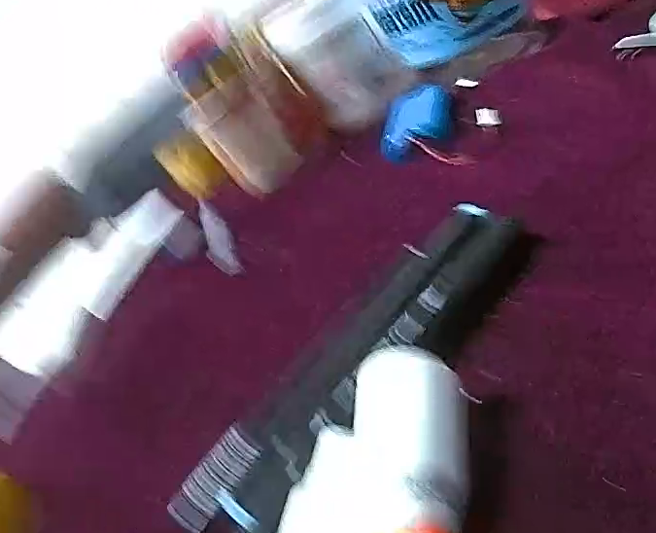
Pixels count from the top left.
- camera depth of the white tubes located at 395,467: 14 cm.
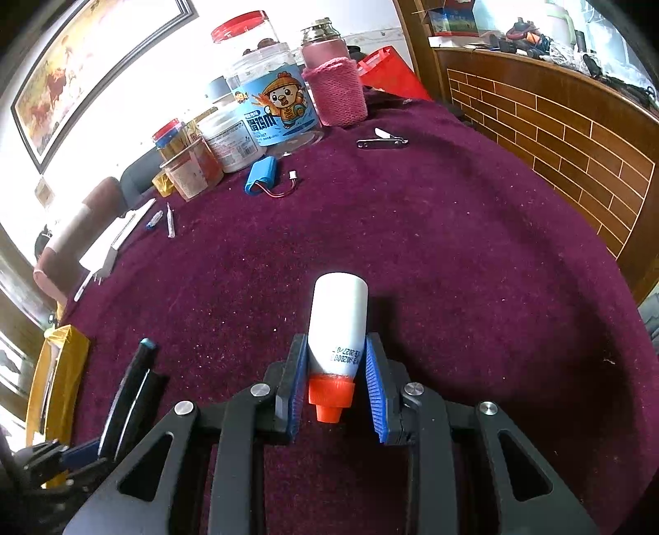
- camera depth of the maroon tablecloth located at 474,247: 14 cm.
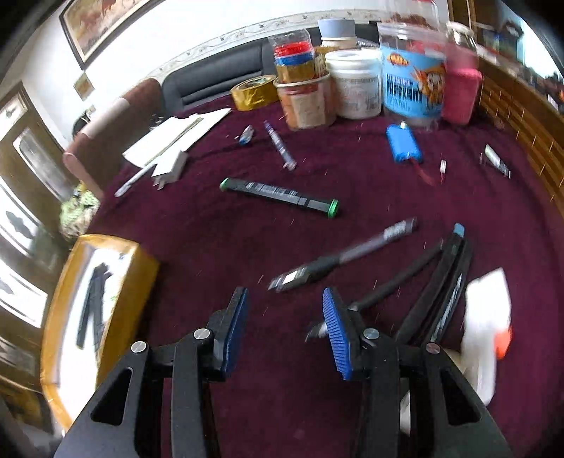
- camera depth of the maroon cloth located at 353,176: 23 cm.
